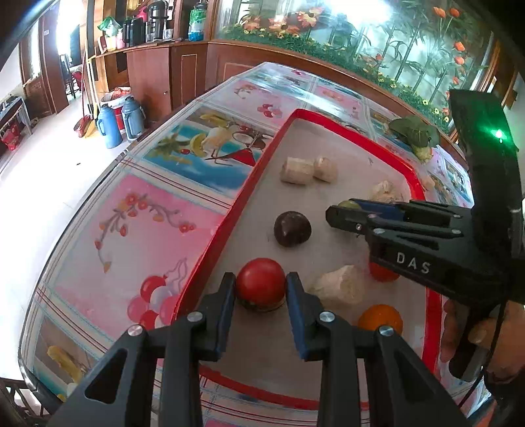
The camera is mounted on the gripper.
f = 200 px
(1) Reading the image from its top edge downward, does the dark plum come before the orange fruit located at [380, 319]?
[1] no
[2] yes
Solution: 2
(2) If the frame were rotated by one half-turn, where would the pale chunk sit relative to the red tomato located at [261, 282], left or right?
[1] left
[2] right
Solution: 1
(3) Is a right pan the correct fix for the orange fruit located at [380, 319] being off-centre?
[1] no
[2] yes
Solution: 2
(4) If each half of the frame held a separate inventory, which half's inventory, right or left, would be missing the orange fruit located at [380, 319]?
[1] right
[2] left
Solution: 2
